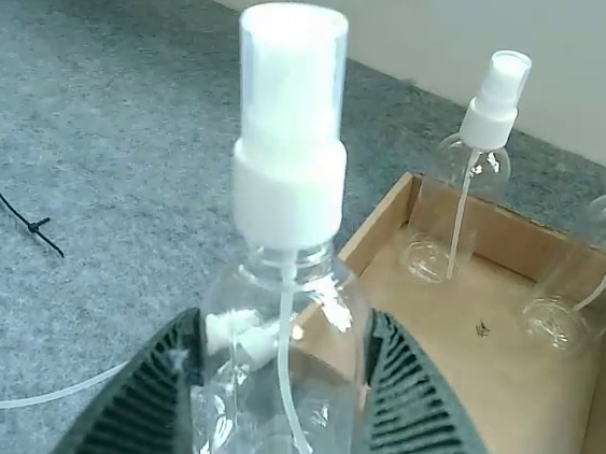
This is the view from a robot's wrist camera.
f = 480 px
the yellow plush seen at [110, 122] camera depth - no yellow plush in this image
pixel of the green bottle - no green bottle visible
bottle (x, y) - [300, 295]
